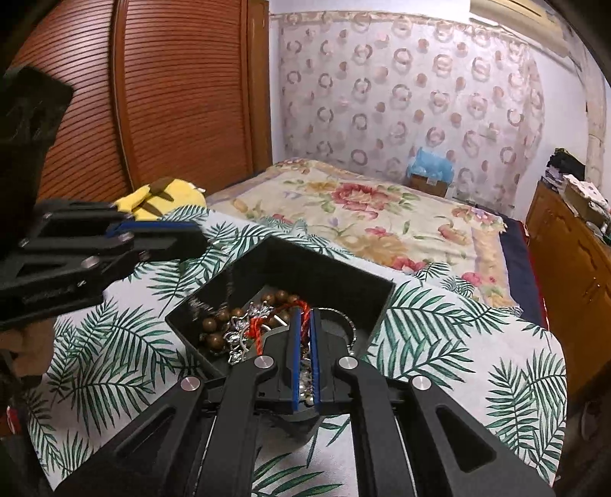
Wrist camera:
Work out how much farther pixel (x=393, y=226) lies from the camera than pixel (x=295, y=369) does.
~31.9 in
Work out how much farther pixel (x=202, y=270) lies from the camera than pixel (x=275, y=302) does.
~2.1 in
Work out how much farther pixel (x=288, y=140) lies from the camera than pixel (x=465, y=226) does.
~47.4 in
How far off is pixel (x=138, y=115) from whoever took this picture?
~23.3 in
